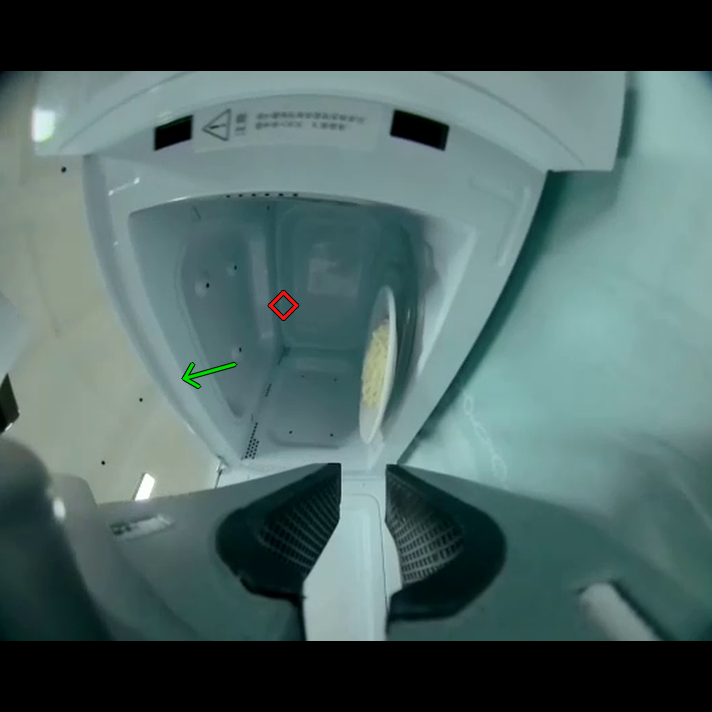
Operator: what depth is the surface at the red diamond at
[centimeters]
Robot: 35.9
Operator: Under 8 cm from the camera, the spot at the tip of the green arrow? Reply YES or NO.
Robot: NO.
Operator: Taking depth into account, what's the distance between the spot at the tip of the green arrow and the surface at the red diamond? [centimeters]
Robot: 25.6
